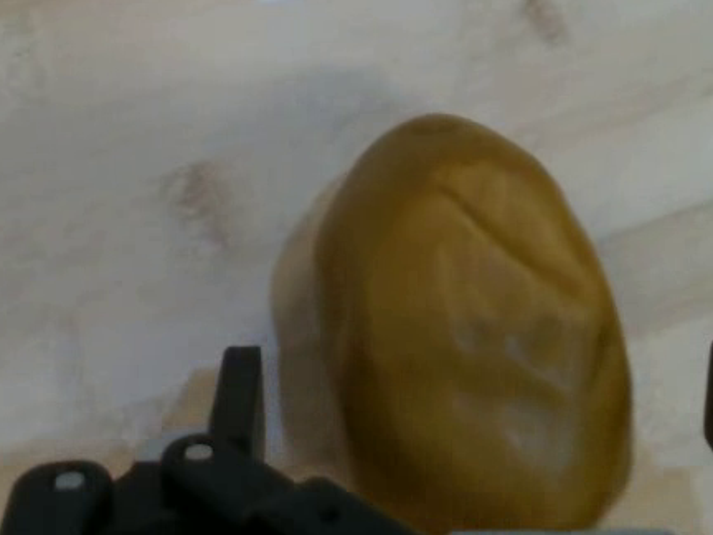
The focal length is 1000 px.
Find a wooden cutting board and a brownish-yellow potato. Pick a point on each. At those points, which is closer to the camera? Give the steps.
Wooden cutting board: at (80, 68), depth: about 24.2 cm
Brownish-yellow potato: at (476, 340), depth: about 17.8 cm
Compare the depths: 17.8 < 24.2
Closer to the camera: brownish-yellow potato
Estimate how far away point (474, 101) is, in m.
0.248
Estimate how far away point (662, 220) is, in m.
0.243
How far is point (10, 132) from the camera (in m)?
0.236
